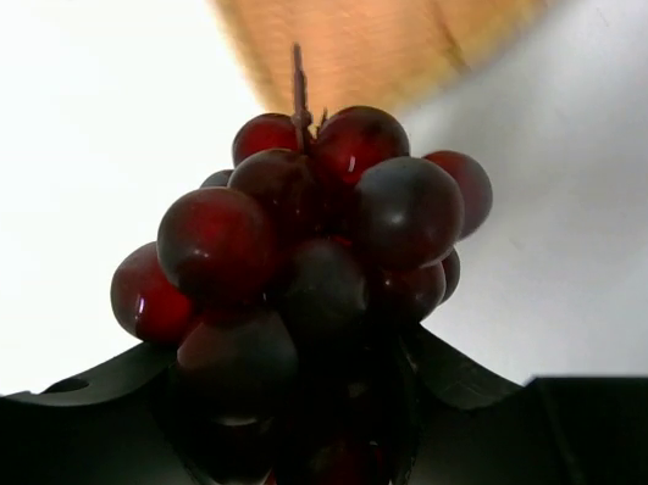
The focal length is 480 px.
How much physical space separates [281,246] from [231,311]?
0.057ft

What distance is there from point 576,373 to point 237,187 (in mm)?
296

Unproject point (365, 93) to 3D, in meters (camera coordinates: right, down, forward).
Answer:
(0.021, -0.076, 0.244)

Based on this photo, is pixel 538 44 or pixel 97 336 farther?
pixel 97 336

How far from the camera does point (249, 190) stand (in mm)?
106

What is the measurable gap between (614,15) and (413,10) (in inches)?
3.72

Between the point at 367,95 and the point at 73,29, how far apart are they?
20.2 centimetres

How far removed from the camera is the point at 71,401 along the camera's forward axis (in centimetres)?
6.0

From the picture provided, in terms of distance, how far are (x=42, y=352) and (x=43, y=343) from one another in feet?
0.05

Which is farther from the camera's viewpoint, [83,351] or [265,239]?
[83,351]

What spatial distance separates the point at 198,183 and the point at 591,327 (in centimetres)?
27.3

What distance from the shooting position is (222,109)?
0.30 m

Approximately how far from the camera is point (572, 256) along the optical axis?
0.28 meters

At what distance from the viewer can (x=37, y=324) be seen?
450 mm

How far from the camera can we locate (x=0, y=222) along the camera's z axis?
40.2 centimetres

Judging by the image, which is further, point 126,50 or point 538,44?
point 126,50

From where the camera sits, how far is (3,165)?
373mm

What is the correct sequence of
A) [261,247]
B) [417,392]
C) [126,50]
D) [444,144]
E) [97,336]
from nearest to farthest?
[417,392]
[261,247]
[444,144]
[126,50]
[97,336]

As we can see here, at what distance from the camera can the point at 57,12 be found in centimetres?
30.2

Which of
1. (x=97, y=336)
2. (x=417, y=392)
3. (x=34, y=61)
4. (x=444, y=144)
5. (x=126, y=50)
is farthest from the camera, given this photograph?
(x=97, y=336)

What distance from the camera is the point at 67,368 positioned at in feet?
1.53

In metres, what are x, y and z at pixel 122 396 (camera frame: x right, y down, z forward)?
(-0.028, 0.022, 0.066)

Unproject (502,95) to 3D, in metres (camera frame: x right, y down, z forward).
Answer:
(0.095, -0.078, 0.254)
